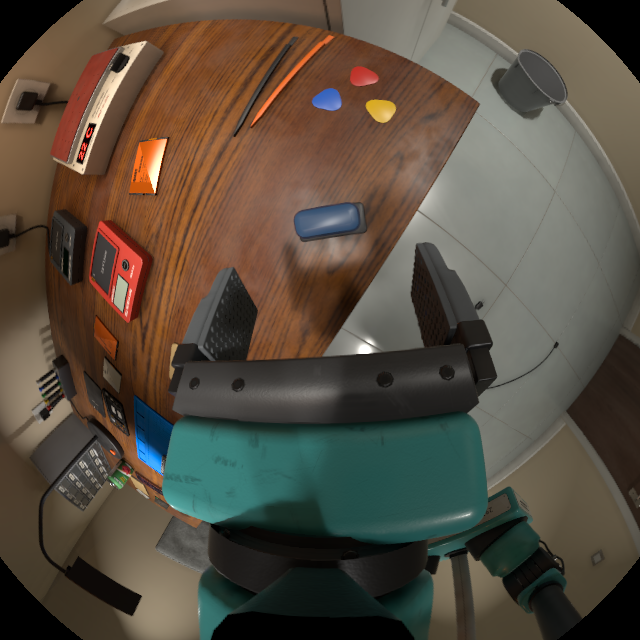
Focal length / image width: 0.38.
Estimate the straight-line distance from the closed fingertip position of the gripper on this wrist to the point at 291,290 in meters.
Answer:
0.118

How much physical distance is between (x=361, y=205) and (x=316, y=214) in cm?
5.4

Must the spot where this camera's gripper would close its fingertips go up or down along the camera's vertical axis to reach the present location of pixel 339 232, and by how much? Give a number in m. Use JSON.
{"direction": "up", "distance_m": 0.039}

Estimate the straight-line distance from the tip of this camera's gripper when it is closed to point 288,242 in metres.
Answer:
0.114

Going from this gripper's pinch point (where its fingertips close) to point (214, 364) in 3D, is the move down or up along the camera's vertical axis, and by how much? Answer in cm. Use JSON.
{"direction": "down", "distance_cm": 3.7}

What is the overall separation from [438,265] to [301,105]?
213mm

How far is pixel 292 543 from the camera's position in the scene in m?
0.037

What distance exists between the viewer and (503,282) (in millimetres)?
878

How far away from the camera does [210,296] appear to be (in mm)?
109

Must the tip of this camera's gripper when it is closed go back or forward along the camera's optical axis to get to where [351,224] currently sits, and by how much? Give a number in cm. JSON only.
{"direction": "forward", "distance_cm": 2.5}

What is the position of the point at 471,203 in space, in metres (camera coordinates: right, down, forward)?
(0.633, -0.486, 0.781)

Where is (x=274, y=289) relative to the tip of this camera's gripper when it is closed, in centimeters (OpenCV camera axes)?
(-5.1, -1.0, 11.5)

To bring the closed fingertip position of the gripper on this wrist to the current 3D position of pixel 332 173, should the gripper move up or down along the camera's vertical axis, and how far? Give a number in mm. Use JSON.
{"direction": "up", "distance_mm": 114}

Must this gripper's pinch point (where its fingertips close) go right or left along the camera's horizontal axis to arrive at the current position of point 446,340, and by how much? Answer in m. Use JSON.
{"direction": "right", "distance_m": 0.044}

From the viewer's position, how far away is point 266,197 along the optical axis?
21.0 centimetres

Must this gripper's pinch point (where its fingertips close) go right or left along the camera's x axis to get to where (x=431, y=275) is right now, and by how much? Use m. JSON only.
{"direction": "right", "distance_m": 0.043}

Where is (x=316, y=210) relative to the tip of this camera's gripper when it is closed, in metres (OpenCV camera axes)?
(-0.006, -0.054, 0.025)

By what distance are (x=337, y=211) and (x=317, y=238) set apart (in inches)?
2.02

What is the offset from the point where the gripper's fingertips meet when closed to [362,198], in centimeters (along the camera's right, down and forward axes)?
(3.6, -9.0, 7.1)

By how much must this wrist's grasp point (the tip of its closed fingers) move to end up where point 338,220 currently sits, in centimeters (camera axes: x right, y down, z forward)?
(0.9, -4.6, 2.5)
